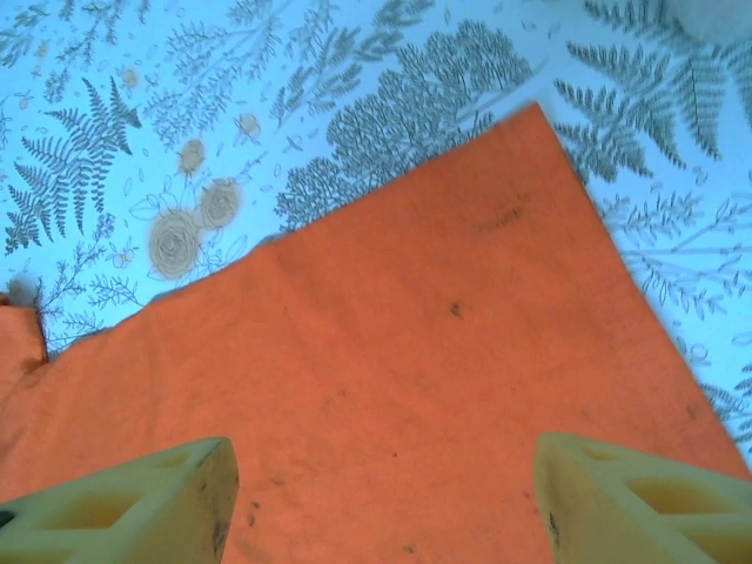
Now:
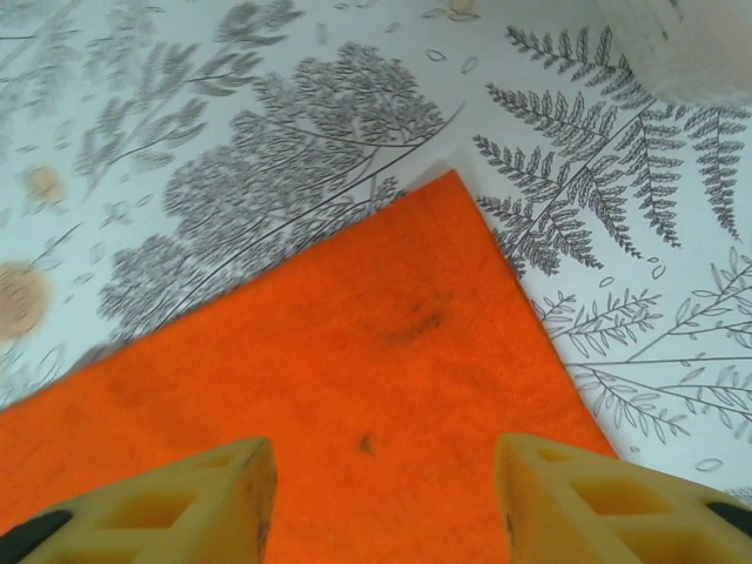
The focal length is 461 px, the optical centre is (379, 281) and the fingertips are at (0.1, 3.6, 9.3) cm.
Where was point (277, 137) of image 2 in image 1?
[409, 87]
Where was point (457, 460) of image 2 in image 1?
[527, 322]
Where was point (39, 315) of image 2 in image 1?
[233, 214]
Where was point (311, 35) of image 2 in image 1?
[440, 17]
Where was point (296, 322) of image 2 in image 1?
[411, 216]
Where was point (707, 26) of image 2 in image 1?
out of view
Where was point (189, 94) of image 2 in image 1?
[351, 61]
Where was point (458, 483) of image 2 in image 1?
[526, 342]
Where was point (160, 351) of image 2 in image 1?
[312, 238]
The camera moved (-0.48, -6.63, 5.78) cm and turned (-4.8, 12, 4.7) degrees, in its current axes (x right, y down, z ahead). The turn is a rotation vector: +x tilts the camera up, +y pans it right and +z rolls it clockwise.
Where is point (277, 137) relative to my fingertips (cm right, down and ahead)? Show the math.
In image 1: (409, 87)
Lens distortion: small
With the camera's turn undone = (409, 87) rotated by (4.8, -12, -4.7) degrees = (293, 39)
Disparity in y = 39 − 137 = -98 px
Pixels from centre = 39 − 281 = -242 px
Depth = (focal length × move down − pixels from centre × move ahead) ÷ disparity = (461 × (-6.63) − (-242) × 5.78) ÷ (-98) = (-3056.43 − (-1398.76)) ÷ (-98) = -1657.67 ÷ (-98) = 16.9 cm
Right of the camera = (x − centre x) × depth ÷ focal length = (277 − 379) × 16.9 ÷ 461 = -3.7 cm
Down from the camera = (y − centre y) × depth ÷ focal length = (137 − 281) × 16.9 ÷ 461 = -5.3 cm
Offset = (right, down, depth) − fingertips = (-3.7, -5.3, 16.9) − (0.1, 3.6, 9.3) = (-3.8, -8.9, 7.6) cm
Would the fingertips close on that exact spot? no
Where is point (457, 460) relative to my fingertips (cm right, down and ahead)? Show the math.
In image 1: (527, 322)
Lens distortion: small
With the camera's turn undone = (527, 322) rotated by (4.8, -12, -4.7) degrees = (427, 274)
Disparity in y = 274 − 460 = -186 px
Pixels from centre = 274 − 281 = -7 px
Depth = (focal length × move down − pixels from centre × move ahead) ÷ disparity = (461 × (-6.63) − (-7) × 5.78) ÷ (-186) = (-3056.43 − (-40.46)) ÷ (-186) = -3015.97 ÷ (-186) = 16.2 cm
Right of the camera = (x − centre x) × depth ÷ focal length = (457 − 379) × 16.2 ÷ 461 = 2.7 cm
Down from the camera = (y − centre y) × depth ÷ focal length = (460 − 281) × 16.2 ÷ 461 = 6.3 cm
Offset = (right, down, depth) − fingertips = (2.7, 6.3, 16.2) − (0.1, 3.6, 9.3) = (2.6, 2.7, 6.9) cm
Would the fingertips close on that exact spot? no
